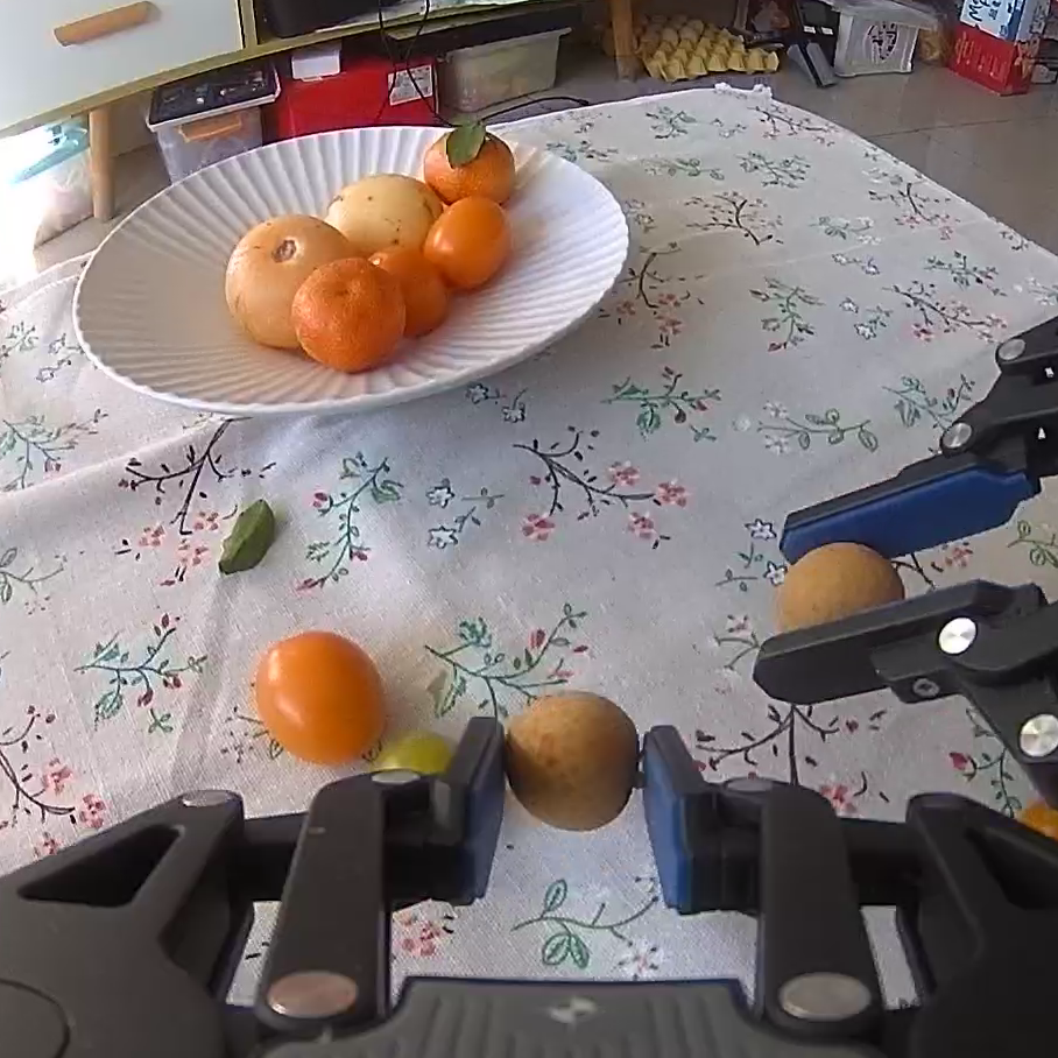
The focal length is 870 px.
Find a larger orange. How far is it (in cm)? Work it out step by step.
Position in the image: (348, 311)
Edge pixels: (324, 364), (373, 266)
Size in pixels = sqrt((373 - 324)**2 + (364 - 266)**2) = 110 px
Physical size ~ 3.6 cm
Distance from the camera = focal length * physical size / size in pixels = 870 * 3.6 / 110 = 28.5 cm
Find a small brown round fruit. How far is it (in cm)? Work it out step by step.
Position in the image: (569, 742)
Edge pixels: (572, 692), (572, 830)
Size in pixels = 830 - 692 = 138 px
Physical size ~ 2.5 cm
Distance from the camera = focal length * physical size / size in pixels = 870 * 2.5 / 138 = 15.8 cm
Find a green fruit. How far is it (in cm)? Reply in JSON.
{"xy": [420, 747], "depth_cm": 19.7}
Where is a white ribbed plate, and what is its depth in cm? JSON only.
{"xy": [154, 322], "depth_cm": 28.5}
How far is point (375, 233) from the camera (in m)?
0.312
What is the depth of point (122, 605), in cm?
24.7
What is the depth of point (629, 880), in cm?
19.4
